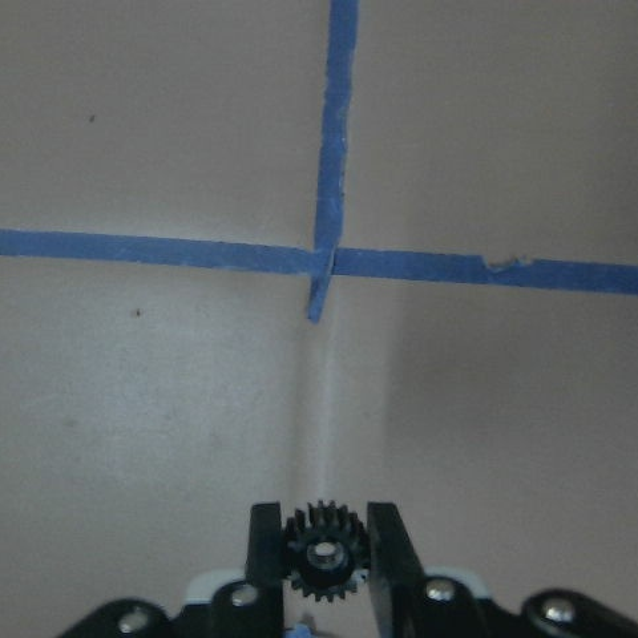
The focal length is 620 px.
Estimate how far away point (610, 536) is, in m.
0.215
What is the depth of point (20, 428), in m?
0.245
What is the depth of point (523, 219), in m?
0.213
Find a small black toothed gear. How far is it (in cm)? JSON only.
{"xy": [326, 544], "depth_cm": 16.2}
